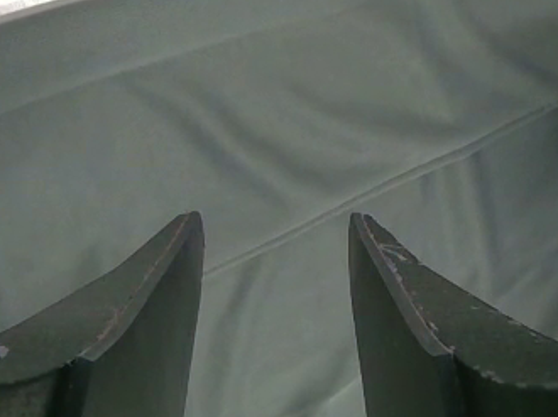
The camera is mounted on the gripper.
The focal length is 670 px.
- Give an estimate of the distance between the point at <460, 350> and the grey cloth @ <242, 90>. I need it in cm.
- 20.6 cm
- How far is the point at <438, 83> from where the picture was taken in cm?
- 32.1 cm
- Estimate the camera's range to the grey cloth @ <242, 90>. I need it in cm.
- 26.8 cm
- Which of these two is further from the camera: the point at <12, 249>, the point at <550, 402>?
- the point at <12, 249>
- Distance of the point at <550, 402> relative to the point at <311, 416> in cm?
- 33.3 cm
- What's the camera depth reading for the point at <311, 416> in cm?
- 36.2 cm
